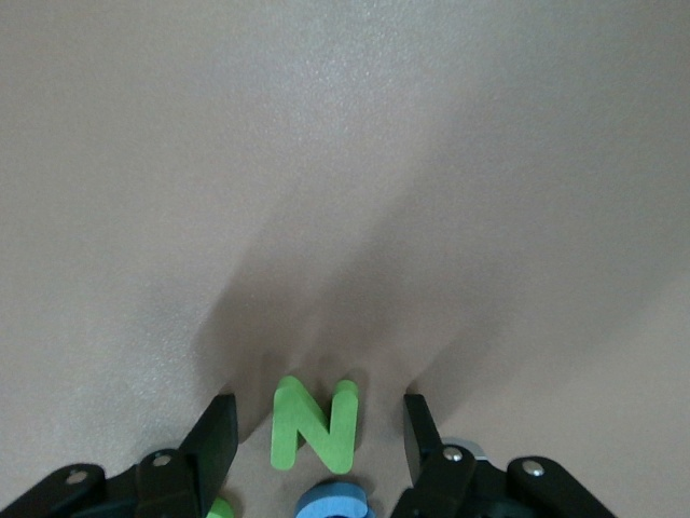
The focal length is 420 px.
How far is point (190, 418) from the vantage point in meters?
0.15

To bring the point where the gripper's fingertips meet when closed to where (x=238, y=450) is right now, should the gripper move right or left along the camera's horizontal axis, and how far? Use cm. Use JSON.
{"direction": "left", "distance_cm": 3.0}

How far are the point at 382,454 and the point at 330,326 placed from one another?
0.05m

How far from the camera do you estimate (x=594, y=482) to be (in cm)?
15.9

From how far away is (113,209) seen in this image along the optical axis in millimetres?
142

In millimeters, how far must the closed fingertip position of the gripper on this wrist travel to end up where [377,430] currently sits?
24

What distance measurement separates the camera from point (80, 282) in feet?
0.48

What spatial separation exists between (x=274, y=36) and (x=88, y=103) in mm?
65

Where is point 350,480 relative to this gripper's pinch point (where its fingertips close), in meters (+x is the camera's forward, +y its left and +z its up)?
(-0.006, -0.012, -0.024)

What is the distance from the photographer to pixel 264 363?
15.0 centimetres

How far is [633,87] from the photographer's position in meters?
0.14

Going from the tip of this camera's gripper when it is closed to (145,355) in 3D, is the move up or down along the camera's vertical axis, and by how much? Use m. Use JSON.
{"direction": "up", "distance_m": 0.026}

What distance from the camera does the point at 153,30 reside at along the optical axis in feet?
0.44

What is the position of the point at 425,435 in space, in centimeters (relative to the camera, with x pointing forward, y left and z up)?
(12.4, -2.3, -5.2)

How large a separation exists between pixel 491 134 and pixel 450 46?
0.03 metres

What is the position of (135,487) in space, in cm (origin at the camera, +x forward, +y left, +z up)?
(10.7, 5.5, -5.9)

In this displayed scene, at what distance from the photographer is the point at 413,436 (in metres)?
0.13

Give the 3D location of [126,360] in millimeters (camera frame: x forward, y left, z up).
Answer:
(150, 80, -36)

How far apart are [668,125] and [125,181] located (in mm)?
185

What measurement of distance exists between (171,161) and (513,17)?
0.12 m

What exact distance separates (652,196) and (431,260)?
80 millimetres

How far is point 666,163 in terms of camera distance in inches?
5.57

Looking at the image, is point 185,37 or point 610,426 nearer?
point 185,37
